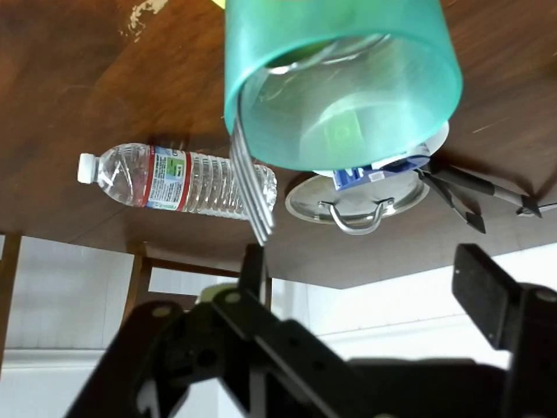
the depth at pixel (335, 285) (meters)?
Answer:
It's roughly 1.128 m from the lens.
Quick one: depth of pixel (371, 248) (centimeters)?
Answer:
Pixel (371, 248) sits about 82.2 cm away.
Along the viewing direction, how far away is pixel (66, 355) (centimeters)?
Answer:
Maybe 116.1 cm.
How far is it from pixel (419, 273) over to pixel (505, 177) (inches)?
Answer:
Around 20.9 in, point to point.
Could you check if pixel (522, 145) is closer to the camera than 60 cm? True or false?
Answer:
True.
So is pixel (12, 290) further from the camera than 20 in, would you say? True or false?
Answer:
True.
